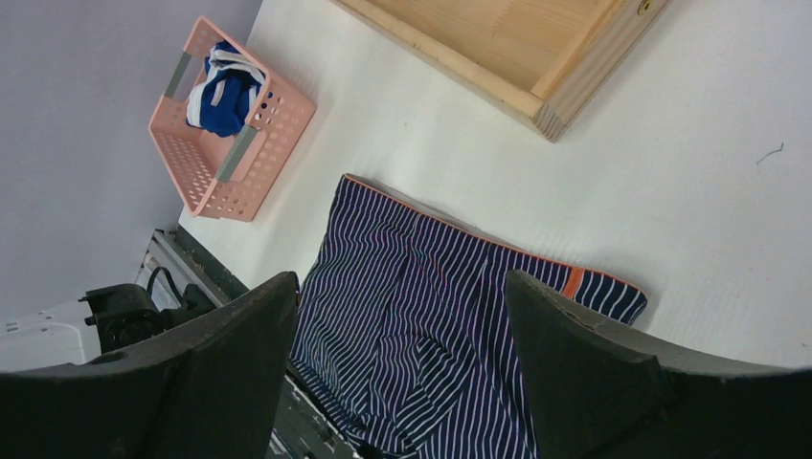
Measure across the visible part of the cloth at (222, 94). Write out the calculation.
Real size ≈ 11.7 cm
Endpoints: (206, 129), (241, 55)
Size in the image = sqrt((241 - 206)^2 + (129 - 55)^2) = 82 px
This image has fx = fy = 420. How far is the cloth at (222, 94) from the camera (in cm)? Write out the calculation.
Distance = focal length * real size / size in the image = 420 * 11.7 / 82 = 59.9 cm
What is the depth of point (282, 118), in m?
0.520
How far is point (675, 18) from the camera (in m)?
0.300
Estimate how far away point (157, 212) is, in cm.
78.2
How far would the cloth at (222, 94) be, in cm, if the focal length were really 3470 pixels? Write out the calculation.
Distance = focal length * real size / size in the image = 3470 * 11.7 / 82 = 495.1 cm
